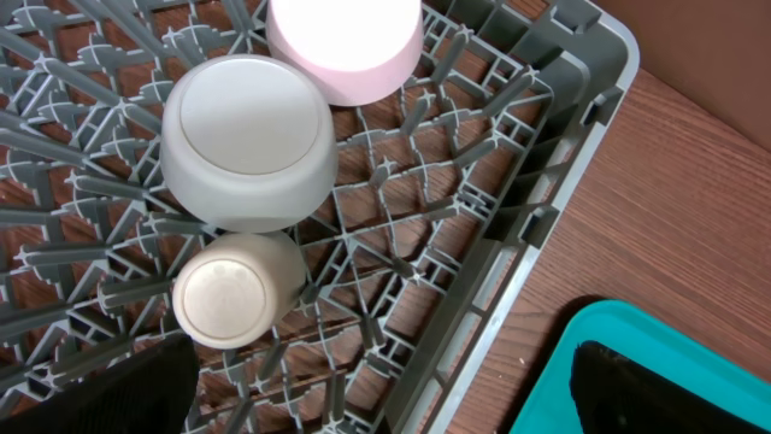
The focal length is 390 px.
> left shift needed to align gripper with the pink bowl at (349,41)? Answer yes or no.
yes
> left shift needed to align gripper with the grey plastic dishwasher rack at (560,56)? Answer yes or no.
no
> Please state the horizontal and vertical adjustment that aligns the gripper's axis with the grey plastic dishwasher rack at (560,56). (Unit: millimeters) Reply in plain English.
The in-plane displacement from the gripper axis to the grey plastic dishwasher rack at (560,56) amounts to 138 millimeters to the right and 52 millimeters up.
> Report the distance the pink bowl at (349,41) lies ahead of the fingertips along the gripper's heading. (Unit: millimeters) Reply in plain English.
The axial distance from the jaws to the pink bowl at (349,41) is 209 millimeters.
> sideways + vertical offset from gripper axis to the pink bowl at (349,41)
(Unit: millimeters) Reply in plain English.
Aligning the claw with the pink bowl at (349,41) in gripper coordinates takes 23 millimeters to the left and 63 millimeters up.
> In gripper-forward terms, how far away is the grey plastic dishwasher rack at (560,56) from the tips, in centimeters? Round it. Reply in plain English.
To be level with the grey plastic dishwasher rack at (560,56), the gripper must still advance 26 centimeters.
